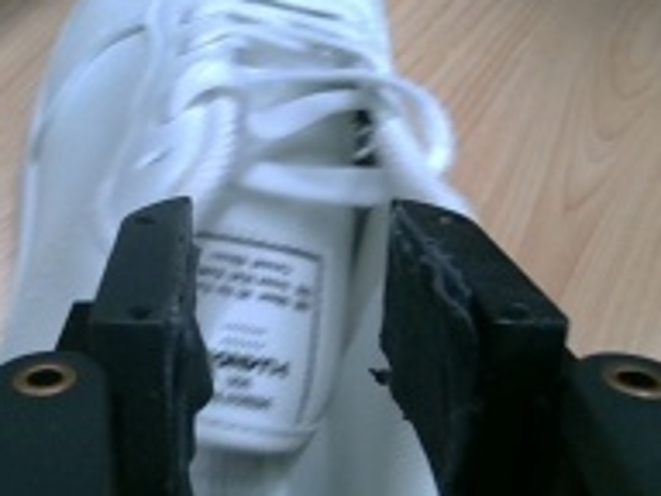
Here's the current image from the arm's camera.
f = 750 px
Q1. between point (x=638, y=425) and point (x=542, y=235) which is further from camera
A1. point (x=542, y=235)

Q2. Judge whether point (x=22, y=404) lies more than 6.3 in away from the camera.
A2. no

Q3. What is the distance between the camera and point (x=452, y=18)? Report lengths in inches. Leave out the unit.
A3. 12.9

